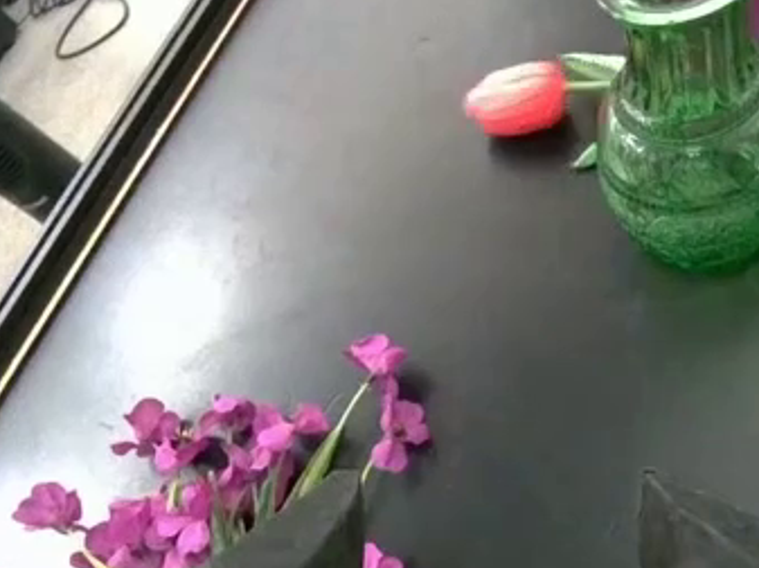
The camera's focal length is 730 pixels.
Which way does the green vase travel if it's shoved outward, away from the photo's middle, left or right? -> right
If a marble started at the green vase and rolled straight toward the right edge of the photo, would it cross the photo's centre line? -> no
